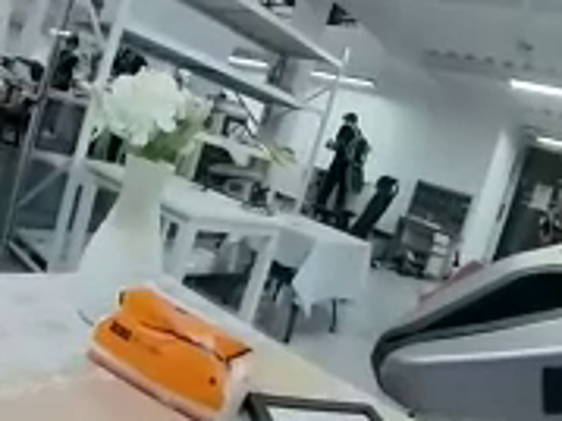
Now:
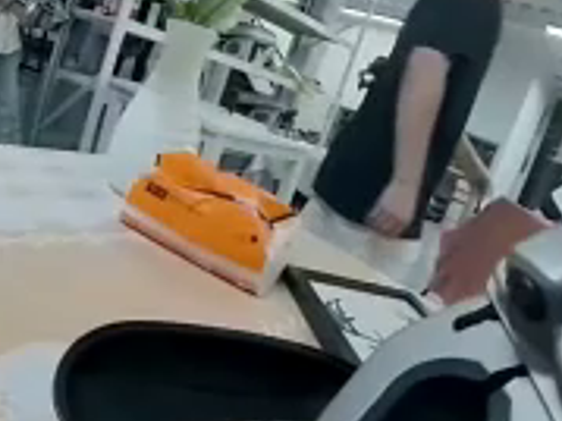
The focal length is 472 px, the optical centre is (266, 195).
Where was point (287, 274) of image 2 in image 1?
[248, 403]
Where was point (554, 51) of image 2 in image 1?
[519, 102]
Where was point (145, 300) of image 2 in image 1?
out of view
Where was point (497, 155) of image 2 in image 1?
[472, 206]
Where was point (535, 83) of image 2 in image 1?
[503, 133]
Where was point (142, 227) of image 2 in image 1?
[109, 364]
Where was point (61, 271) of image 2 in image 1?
out of view
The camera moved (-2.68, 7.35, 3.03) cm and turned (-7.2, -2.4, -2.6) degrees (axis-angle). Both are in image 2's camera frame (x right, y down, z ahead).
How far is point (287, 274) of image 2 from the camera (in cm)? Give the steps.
Match in image 1: (248, 403)
Lens distortion: too large to triangulate
Depth by eye ≈ 44.8 cm
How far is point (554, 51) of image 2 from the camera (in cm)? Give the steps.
Match in image 1: (519, 102)
Lens distortion: too large to triangulate
Depth by eye ≈ 459.5 cm
